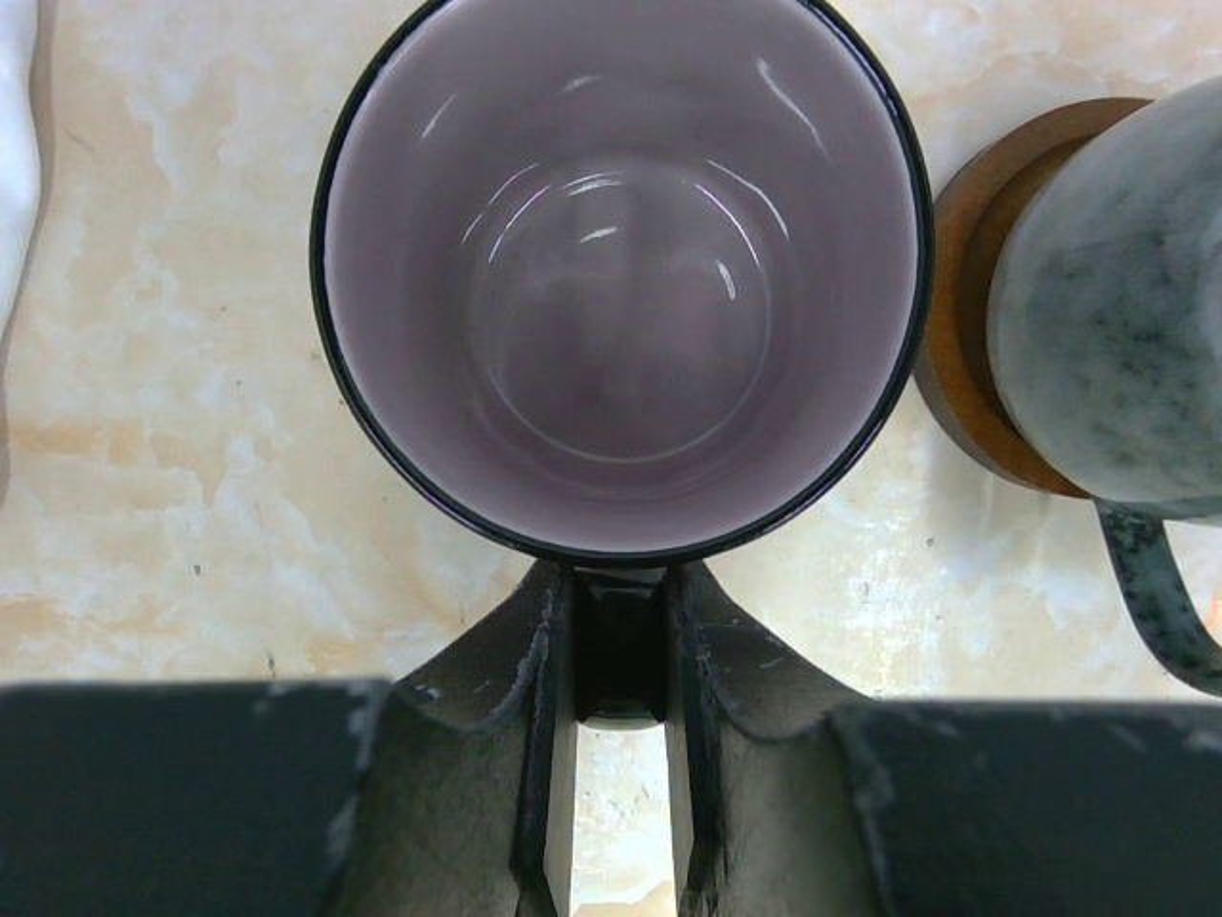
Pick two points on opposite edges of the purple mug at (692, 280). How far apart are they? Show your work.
Physical size ~ 8.5 cm
Edges: (317, 280), (917, 280)
Size in the image = 917 - 317 = 600 px
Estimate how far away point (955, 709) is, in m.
0.033
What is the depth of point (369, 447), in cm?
20.9
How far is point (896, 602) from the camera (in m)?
0.217
